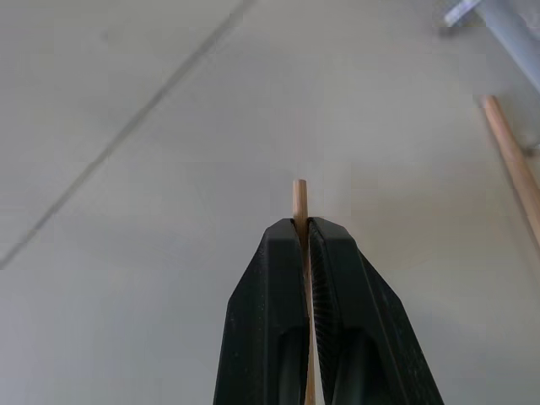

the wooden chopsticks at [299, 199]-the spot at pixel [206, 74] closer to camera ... The wooden chopsticks at [299, 199].
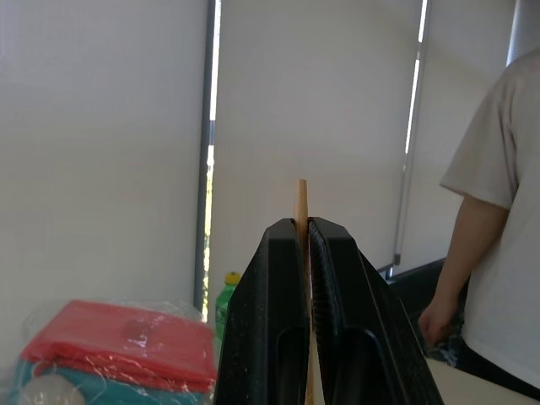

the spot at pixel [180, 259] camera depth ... 81 centimeters.
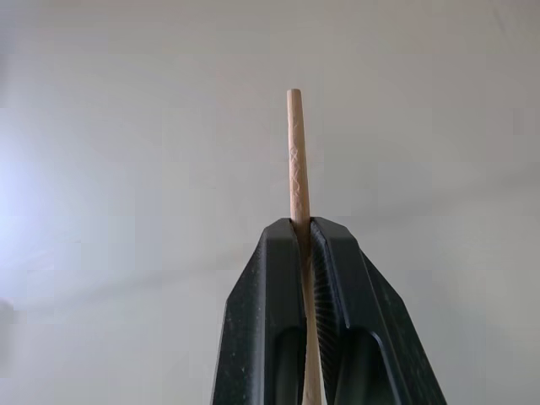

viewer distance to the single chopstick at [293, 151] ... 11 centimeters.
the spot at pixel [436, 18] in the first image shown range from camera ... 14 centimeters.
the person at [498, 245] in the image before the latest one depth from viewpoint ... 72 centimeters.
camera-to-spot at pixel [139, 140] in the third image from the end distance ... 14 centimeters.
